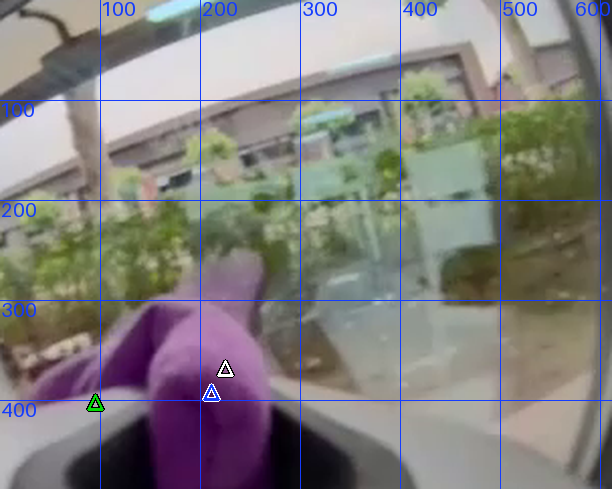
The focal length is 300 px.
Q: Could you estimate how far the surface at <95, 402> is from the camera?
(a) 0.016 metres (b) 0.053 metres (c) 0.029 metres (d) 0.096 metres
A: b
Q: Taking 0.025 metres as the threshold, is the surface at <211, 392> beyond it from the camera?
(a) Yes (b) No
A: a
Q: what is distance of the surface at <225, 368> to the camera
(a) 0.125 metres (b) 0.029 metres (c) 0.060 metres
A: c
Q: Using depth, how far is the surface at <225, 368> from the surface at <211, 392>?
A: 0.006 metres
